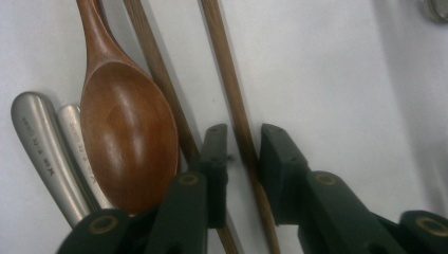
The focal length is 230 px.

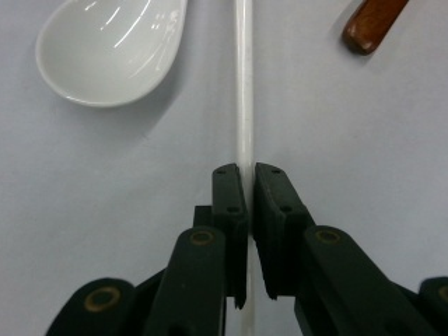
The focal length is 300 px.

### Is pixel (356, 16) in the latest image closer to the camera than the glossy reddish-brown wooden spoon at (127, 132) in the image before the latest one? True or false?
false

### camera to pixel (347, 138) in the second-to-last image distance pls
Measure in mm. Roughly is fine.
111

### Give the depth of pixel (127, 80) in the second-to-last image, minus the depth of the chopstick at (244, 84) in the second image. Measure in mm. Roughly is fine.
-26

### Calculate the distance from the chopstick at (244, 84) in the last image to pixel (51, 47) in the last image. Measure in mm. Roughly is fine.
69

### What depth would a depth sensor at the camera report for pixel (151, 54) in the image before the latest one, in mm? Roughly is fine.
105

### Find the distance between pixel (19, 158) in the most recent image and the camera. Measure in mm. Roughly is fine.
114

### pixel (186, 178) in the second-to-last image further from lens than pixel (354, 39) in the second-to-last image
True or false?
false

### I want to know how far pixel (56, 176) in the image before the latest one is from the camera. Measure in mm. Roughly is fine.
103

